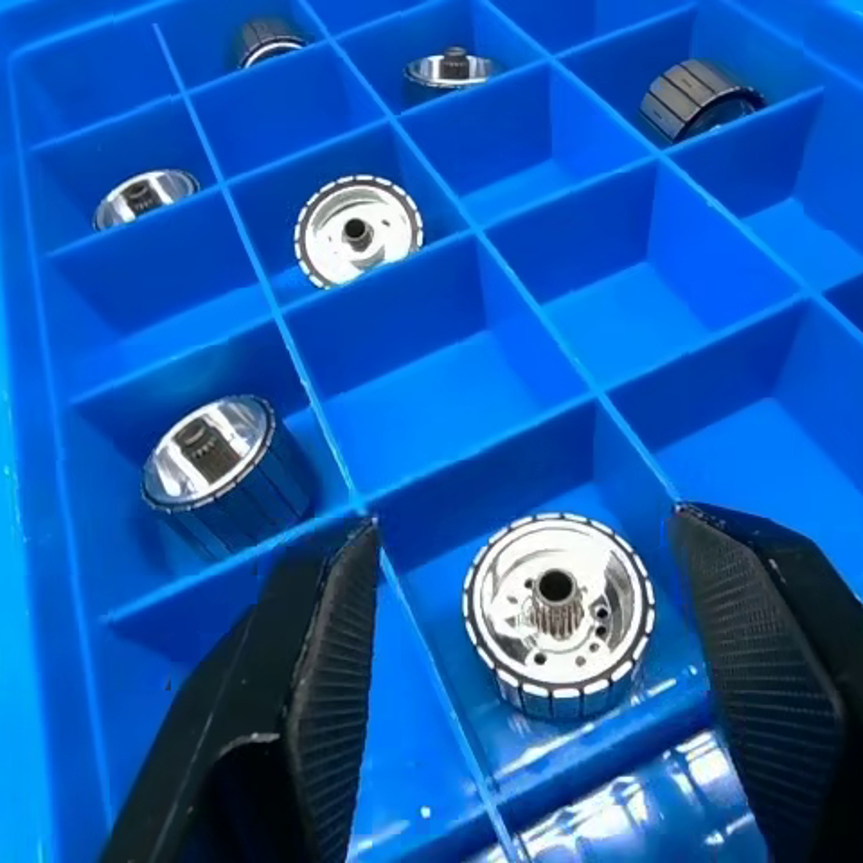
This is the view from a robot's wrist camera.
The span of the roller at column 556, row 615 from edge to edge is 4 cm.
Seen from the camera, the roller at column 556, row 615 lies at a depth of 13 cm.
